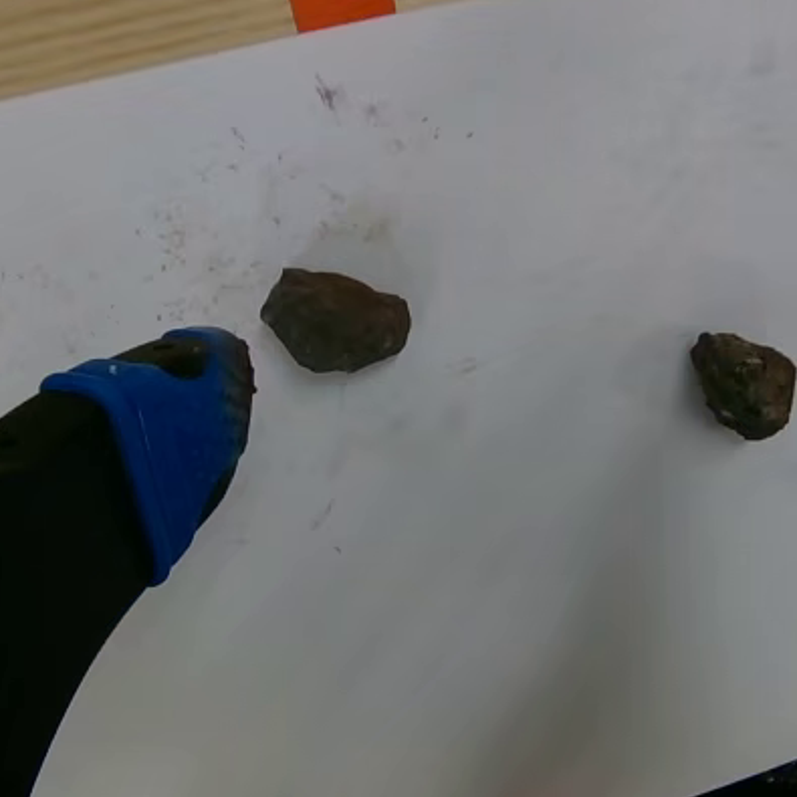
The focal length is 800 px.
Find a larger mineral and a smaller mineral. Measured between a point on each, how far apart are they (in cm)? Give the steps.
Larger mineral: pixel (337, 317), depth ≈ 15.5 cm
Smaller mineral: pixel (745, 384), depth ≈ 17.1 cm
Offset across the image ≈ 8.6 cm
Depth offset = 17.1 − 15.5 = 1.6 cm
Distance = √(offset across the image² + depth offset²) = √(8.6² + 1.6²) = 8.7 cm
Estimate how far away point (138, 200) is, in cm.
15.9
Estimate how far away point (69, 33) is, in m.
0.150
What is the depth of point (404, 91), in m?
0.163
